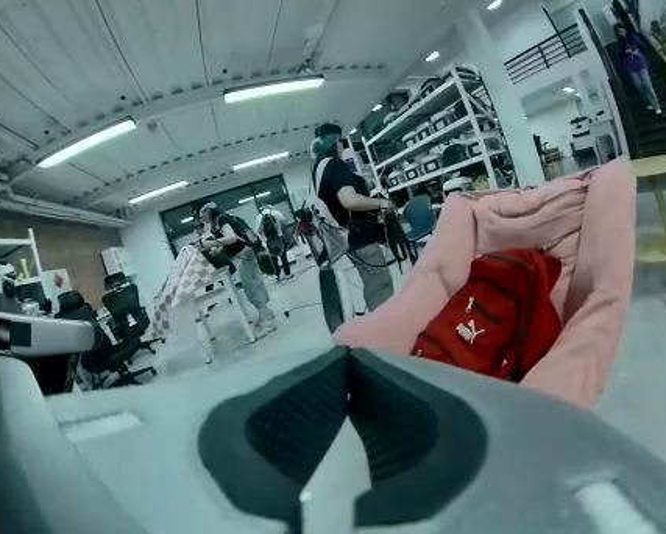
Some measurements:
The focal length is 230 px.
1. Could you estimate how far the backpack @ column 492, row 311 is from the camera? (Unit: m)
Roughly 0.53 metres
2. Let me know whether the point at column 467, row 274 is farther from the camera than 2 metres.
No
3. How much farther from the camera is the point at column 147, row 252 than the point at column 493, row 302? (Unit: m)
Roughly 3.61 metres
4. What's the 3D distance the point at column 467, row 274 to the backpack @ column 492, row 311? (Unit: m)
Roughly 0.25 metres
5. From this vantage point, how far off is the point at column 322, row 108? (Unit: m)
Roughly 3.71 metres
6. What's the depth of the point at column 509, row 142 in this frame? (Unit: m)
Roughly 1.95 metres
